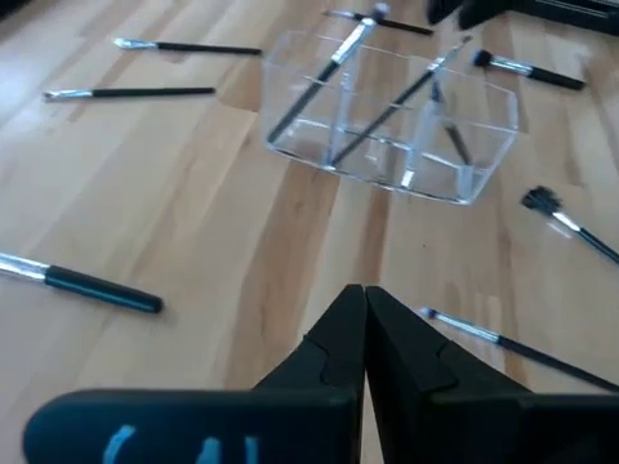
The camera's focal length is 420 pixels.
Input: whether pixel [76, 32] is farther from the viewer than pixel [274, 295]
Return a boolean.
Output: true
